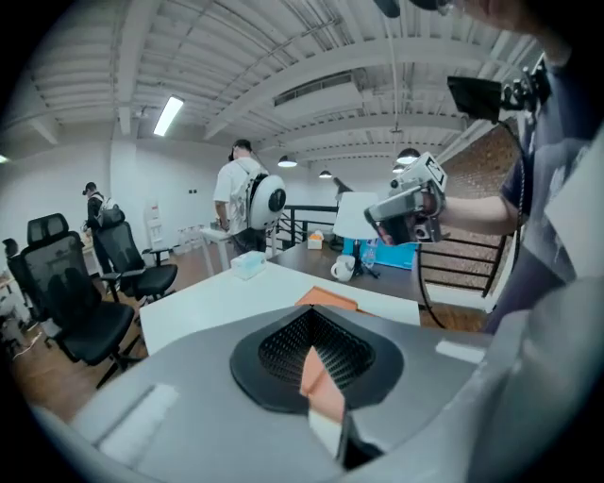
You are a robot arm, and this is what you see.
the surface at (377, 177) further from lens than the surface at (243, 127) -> Yes
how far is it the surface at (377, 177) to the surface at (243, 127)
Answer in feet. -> 14.2
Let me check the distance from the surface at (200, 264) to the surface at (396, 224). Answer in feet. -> 9.7
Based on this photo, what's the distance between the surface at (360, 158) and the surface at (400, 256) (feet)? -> 16.6
